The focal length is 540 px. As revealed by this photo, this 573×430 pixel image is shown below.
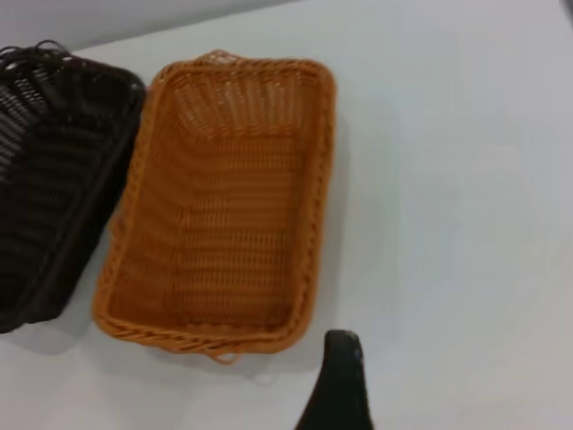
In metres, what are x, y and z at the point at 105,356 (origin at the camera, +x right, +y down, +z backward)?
(-0.179, 0.138, -0.555)

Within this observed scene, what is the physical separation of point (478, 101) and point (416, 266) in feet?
0.659

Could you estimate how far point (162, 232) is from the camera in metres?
0.567

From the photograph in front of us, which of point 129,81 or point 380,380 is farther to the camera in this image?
point 129,81

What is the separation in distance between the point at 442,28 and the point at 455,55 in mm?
44

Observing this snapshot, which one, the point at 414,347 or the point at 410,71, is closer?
the point at 414,347

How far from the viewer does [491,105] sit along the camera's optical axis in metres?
0.585

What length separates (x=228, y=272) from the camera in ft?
1.850

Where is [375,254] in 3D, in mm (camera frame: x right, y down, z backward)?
(93, 35, -540)

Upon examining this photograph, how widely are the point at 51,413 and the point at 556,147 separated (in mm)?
567

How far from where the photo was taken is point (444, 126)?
58.6 cm

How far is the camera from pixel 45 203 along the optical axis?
649mm

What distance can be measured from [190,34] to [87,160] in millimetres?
216

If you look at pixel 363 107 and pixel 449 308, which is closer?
pixel 449 308

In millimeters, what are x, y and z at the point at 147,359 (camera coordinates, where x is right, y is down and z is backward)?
(-134, 139, -544)

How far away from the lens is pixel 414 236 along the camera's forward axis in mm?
540

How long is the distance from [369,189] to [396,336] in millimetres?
156

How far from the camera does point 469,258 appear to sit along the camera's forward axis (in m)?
0.520

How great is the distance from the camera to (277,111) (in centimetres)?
61.2

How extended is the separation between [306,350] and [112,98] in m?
0.376

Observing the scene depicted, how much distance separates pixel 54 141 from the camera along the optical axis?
27.14 inches
